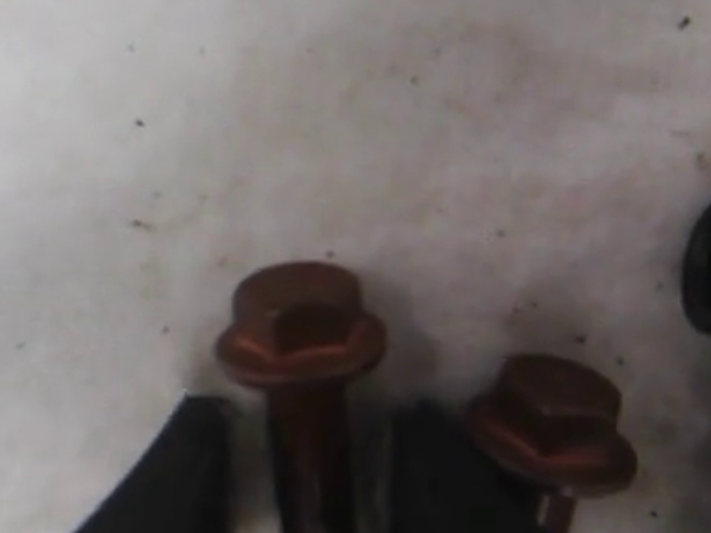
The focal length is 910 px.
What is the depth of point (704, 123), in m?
0.108
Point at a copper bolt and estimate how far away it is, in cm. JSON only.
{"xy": [547, 417], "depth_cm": 10.2}
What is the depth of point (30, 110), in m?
0.113
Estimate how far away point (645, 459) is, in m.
0.117
